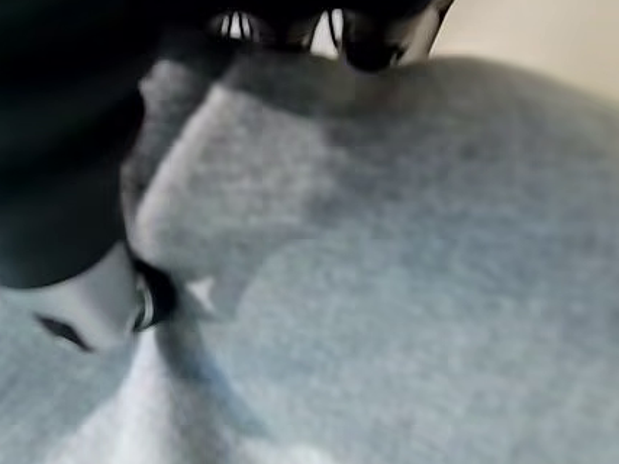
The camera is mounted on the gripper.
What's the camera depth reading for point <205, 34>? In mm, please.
111
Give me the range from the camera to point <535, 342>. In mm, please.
95
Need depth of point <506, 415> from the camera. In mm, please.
93
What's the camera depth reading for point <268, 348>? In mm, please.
100
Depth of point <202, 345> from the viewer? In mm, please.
103
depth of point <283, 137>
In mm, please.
109
